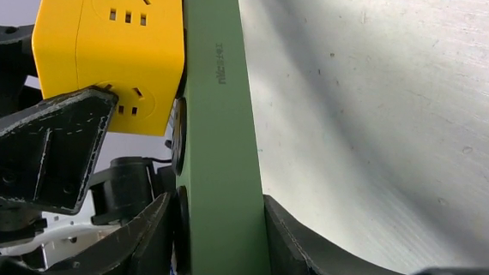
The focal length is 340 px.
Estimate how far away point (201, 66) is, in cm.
15.3
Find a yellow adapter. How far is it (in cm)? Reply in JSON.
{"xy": [108, 32], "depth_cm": 13.7}
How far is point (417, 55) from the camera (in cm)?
13.7
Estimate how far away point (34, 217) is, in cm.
28.9
